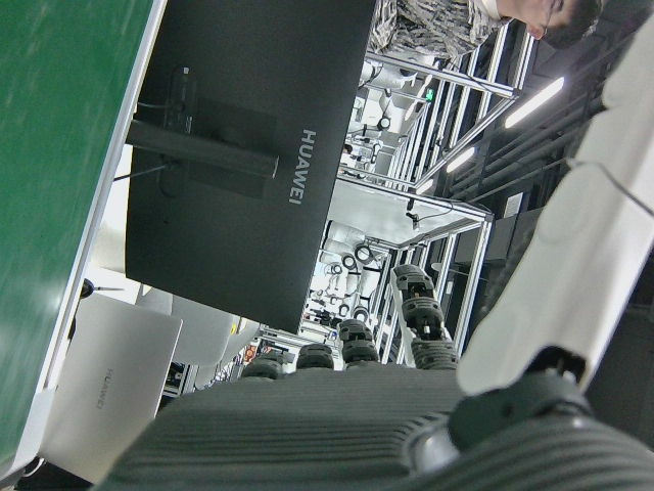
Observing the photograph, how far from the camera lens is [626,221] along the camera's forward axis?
8.4 centimetres

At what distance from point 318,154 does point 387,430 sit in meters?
0.607

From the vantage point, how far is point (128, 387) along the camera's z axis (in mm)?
756

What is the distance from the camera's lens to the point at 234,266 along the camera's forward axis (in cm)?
75.7

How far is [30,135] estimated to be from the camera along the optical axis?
214 mm

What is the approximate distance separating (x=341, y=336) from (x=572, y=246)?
0.185 m

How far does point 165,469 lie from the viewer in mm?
96

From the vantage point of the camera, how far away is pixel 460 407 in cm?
8.9

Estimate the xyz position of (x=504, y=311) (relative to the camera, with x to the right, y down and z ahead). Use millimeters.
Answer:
(35, 12, 93)

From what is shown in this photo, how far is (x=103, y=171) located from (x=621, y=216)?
28.5 centimetres

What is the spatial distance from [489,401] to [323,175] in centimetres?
61.6

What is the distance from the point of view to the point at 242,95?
672mm

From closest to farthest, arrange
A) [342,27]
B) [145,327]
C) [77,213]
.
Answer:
[77,213] < [342,27] < [145,327]

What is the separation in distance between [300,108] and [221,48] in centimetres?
13.9

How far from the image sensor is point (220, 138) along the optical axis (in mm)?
694

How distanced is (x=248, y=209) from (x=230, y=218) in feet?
0.113

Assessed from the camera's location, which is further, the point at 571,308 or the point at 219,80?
the point at 219,80

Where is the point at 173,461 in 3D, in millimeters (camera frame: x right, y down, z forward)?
(-31, 42, 94)

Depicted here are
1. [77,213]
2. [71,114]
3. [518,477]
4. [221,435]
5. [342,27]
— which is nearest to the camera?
[518,477]

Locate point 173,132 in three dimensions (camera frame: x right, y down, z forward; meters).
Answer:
(-0.202, -0.152, 0.617)

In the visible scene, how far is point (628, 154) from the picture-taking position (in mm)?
85

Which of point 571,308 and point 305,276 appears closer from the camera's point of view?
point 571,308
